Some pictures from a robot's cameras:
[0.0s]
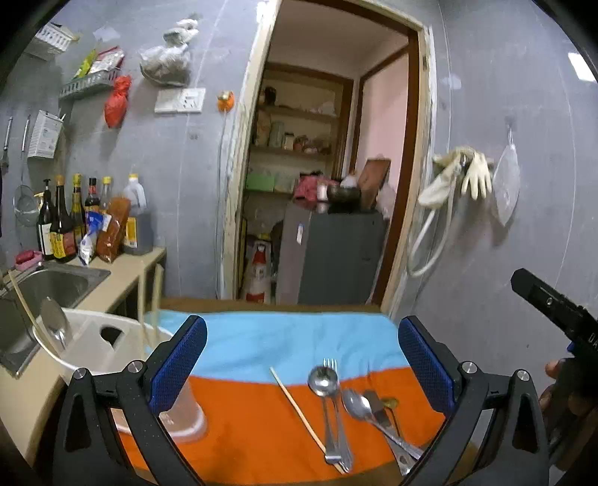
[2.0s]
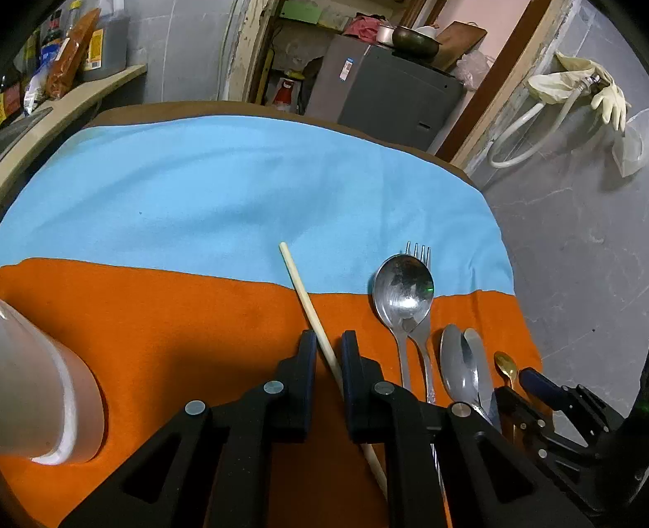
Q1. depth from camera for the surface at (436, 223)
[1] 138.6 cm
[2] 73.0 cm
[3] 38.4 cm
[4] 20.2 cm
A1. [4]

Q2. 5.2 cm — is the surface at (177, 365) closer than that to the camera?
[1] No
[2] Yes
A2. [1]

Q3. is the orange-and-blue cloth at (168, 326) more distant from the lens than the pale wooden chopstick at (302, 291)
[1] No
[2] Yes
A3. [1]

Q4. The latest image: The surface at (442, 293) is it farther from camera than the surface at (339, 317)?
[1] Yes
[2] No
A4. [1]

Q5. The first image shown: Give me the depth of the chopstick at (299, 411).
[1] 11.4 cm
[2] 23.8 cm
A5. [2]

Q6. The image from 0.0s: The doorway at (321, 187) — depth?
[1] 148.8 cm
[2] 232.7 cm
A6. [1]

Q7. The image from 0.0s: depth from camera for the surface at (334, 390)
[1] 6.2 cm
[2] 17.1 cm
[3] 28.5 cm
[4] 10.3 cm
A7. [3]

